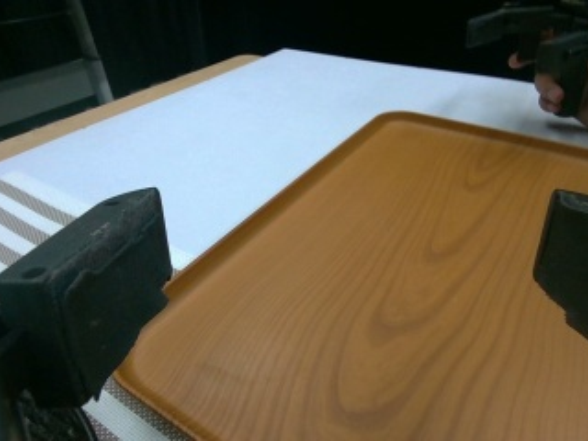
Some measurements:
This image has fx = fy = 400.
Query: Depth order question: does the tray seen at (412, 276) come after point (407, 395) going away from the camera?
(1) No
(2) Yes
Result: 2
